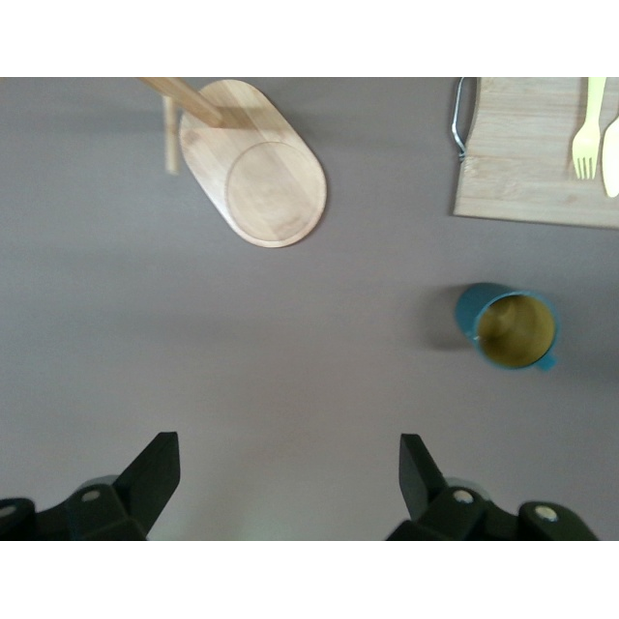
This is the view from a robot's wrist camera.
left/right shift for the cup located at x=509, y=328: Right by 25.4cm
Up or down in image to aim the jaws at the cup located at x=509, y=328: Up
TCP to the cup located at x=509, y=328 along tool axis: 30.1cm
